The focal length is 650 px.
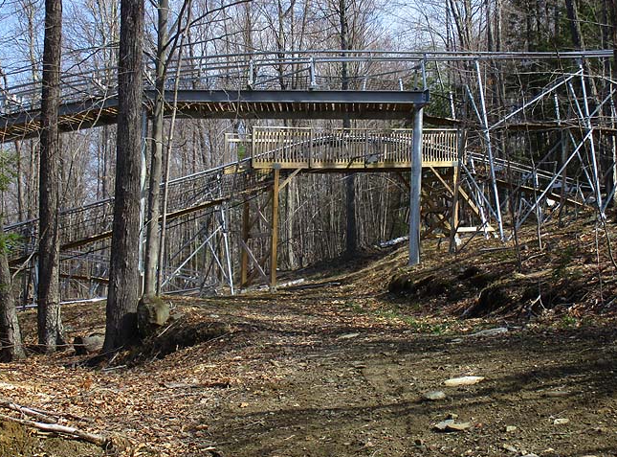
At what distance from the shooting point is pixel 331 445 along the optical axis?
15.2ft

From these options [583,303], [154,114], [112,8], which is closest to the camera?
[583,303]

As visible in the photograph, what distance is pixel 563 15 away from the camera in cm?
2354

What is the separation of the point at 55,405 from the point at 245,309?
5.97 metres

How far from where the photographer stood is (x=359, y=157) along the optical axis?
1793cm

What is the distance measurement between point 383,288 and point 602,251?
596 cm

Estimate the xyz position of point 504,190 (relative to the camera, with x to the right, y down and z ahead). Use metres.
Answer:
(6.75, -1.32, 22.23)

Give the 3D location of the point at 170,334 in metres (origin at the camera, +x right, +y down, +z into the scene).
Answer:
(-2.00, 1.54, 9.51)

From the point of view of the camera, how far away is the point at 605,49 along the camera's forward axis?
17.6m

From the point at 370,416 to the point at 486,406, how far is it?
2.95ft

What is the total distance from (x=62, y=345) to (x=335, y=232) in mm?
21471

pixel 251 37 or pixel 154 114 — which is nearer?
pixel 154 114

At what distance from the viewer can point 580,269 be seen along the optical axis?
352 inches

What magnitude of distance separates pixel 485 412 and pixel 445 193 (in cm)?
1628

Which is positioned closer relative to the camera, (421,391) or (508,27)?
(421,391)

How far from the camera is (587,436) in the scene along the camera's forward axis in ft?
13.5

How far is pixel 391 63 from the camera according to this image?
2924 cm

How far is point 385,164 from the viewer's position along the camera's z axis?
59.0ft

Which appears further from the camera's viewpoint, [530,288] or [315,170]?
[315,170]

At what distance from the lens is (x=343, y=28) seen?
24.3 metres

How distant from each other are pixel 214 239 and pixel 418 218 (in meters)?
12.6

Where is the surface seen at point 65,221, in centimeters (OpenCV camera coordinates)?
(-710, -20, 1917)

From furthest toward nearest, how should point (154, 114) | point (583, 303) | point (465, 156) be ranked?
1. point (465, 156)
2. point (154, 114)
3. point (583, 303)
